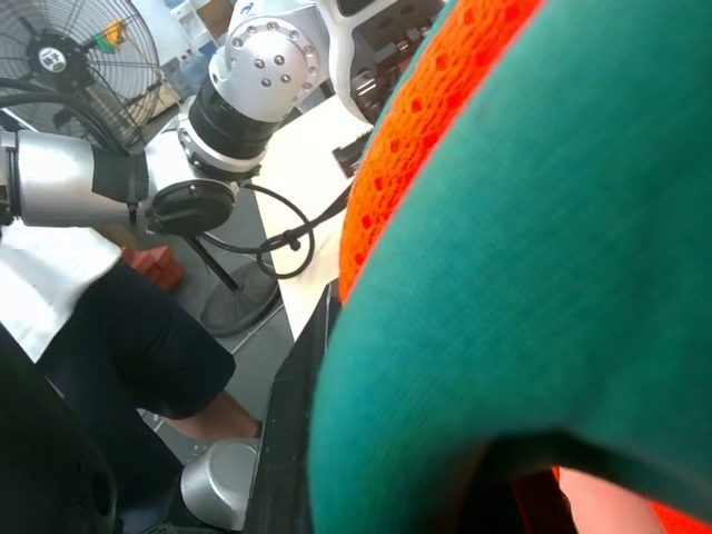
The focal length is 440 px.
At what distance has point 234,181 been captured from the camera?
32.1cm

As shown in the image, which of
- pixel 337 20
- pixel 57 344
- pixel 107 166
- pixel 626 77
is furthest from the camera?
pixel 57 344

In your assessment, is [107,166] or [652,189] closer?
[652,189]

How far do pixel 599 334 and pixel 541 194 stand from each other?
0.060 ft

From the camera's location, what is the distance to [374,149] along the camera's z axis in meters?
0.070

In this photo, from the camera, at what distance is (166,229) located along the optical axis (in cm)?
32.4

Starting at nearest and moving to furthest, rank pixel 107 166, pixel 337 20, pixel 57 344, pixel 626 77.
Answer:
pixel 626 77 < pixel 337 20 < pixel 107 166 < pixel 57 344

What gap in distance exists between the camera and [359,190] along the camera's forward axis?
72mm

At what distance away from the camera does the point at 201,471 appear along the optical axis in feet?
1.302

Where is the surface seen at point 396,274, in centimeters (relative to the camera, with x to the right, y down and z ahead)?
(0.6, 0.1, 5.4)

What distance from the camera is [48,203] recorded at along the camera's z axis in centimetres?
28.4

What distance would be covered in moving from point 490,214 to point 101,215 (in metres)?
0.318

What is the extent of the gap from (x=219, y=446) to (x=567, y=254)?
0.448 m

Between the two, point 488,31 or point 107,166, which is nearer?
point 488,31

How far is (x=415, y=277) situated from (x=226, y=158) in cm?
27.2

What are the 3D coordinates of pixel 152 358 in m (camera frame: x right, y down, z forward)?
(-0.341, 0.159, 0.754)

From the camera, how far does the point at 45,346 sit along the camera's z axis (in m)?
0.579

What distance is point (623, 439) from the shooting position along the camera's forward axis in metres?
0.055

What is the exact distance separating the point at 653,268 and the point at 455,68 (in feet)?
0.122

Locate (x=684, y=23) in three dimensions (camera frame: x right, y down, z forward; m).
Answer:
(0.034, -0.025, 0.044)

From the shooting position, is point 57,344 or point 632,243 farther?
point 57,344

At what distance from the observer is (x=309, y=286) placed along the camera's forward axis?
43.1 centimetres

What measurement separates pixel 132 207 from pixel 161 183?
27mm
